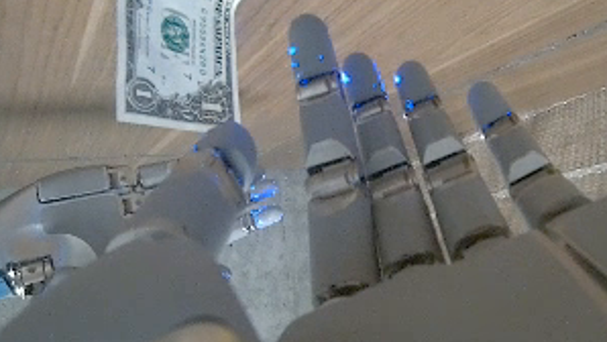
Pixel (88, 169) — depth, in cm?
38.9 cm
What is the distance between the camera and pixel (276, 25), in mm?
301 mm
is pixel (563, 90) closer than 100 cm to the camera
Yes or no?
Yes
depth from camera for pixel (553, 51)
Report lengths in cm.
40.7 cm
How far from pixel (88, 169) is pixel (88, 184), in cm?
1.1 cm
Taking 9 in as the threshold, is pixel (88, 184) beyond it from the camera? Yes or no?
Yes
